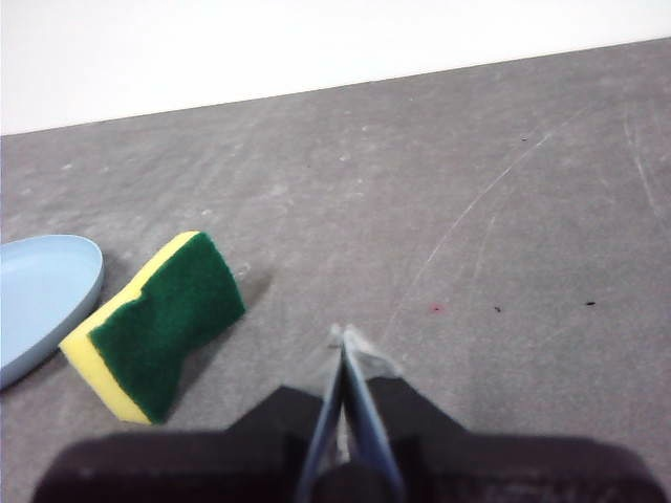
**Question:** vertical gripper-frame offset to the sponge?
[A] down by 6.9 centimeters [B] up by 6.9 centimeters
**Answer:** A

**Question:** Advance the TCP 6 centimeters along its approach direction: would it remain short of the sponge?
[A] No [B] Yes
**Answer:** B

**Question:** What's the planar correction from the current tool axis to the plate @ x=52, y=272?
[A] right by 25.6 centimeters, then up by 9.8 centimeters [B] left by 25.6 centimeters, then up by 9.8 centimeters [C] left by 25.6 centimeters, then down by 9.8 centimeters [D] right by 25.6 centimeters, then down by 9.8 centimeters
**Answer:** C

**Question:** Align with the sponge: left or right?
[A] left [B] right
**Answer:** A

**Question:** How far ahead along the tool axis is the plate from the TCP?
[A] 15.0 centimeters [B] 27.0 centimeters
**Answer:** B

